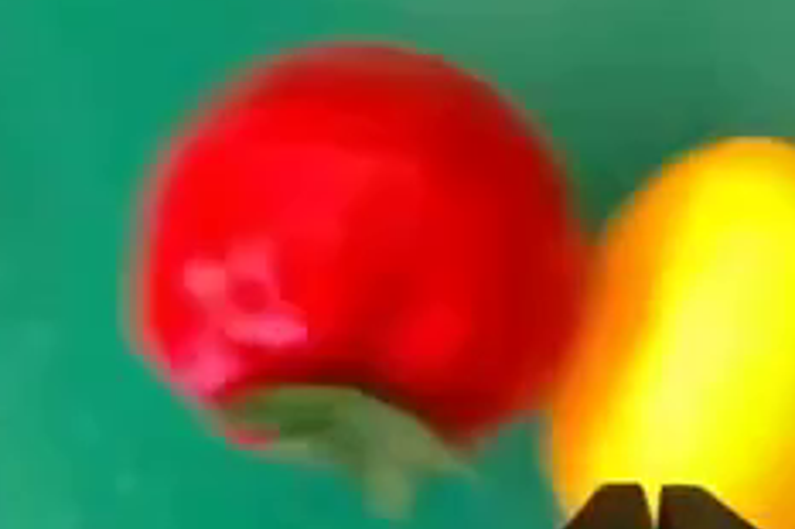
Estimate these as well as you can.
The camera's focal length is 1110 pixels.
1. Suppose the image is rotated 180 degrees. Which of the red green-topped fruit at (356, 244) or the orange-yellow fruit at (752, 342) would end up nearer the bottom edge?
The red green-topped fruit
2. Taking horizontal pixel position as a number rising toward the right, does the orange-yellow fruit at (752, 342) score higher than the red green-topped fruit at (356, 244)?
Yes
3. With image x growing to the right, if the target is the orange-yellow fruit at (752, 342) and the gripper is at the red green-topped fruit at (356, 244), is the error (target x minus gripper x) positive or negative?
Positive
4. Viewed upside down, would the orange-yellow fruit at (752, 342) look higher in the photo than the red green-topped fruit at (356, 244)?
Yes
